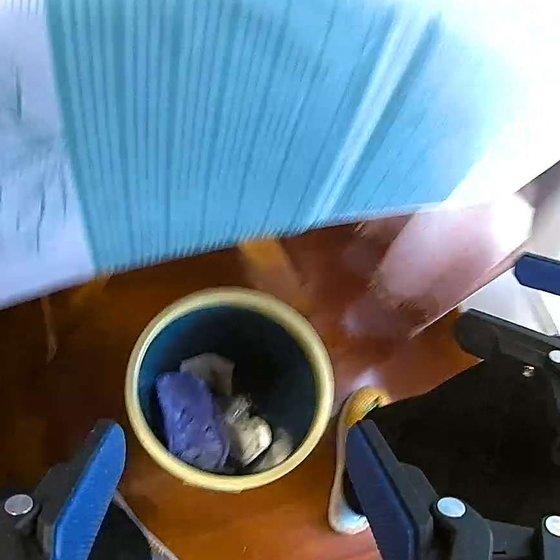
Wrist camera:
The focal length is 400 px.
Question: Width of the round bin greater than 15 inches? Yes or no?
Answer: no

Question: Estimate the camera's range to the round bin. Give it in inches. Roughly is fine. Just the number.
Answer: 22

